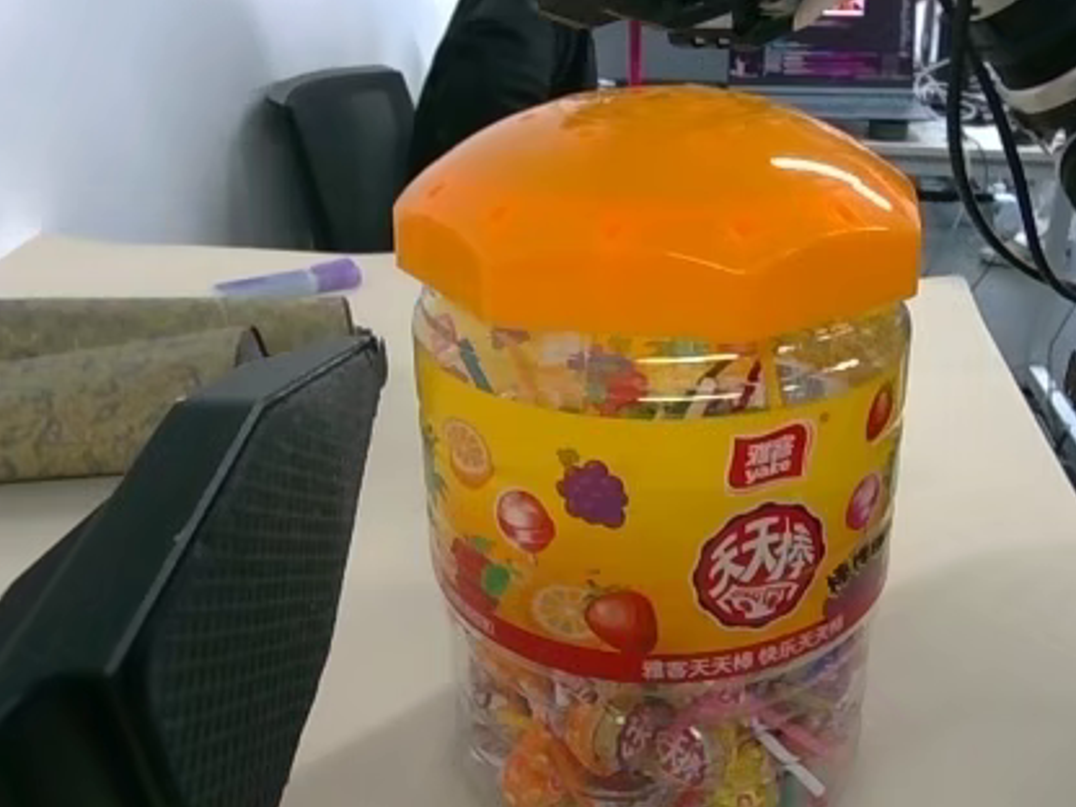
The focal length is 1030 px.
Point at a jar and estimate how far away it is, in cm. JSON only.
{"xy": [671, 272], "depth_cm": 20.2}
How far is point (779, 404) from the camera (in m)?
0.214
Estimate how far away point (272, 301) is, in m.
0.541
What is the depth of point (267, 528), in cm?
7.2
